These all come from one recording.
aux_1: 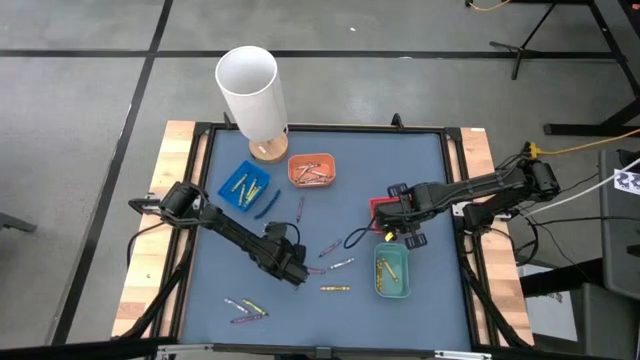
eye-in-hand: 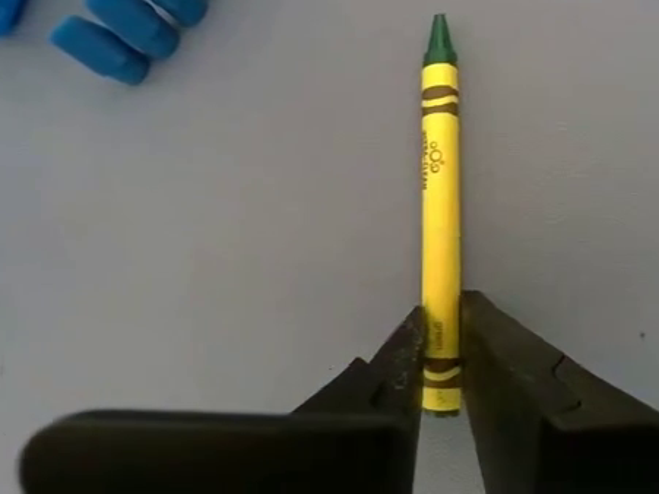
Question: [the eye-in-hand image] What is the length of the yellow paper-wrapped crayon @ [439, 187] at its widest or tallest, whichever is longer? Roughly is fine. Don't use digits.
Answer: Nine centimetres

